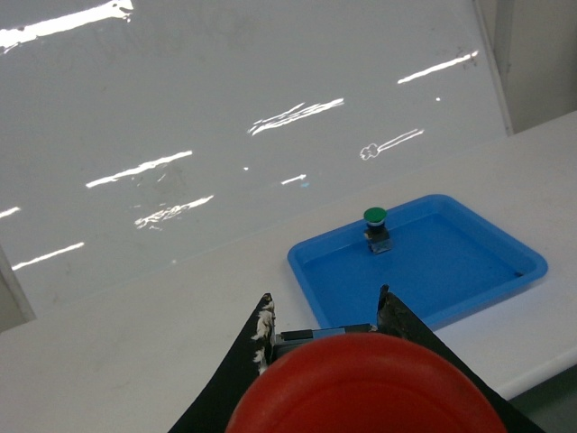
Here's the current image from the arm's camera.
Operator: Check which of pixel (433, 23) and pixel (59, 363) is farther from the camera.
Robot: Pixel (433, 23).
Operator: How much distance separates the camera from pixel (36, 59)? [centimeters]
Robot: 66.3 cm.
Operator: What's the length of the vector from pixel (116, 86) to pixel (59, 363)? [centimeters]
Robot: 50.6 cm.
Operator: quick check: pixel (116, 86) or pixel (343, 196) closer to cam?
Robot: Pixel (116, 86).
Operator: hey which is further back, pixel (279, 402) or pixel (125, 388)
Robot: Pixel (125, 388).
